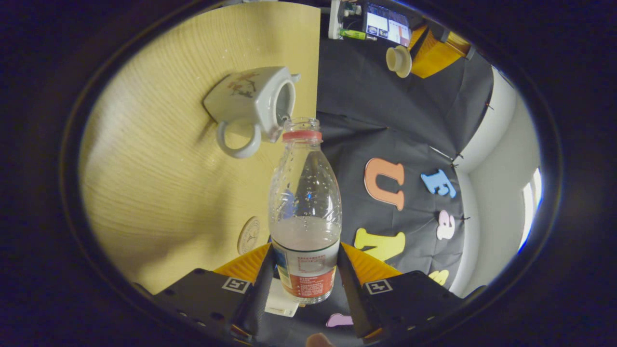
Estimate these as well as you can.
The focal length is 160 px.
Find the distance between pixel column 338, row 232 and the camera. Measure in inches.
4.4 in

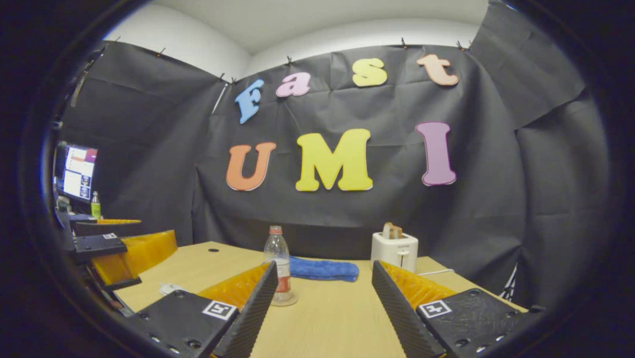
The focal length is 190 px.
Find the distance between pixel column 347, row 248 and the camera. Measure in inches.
29.9 in

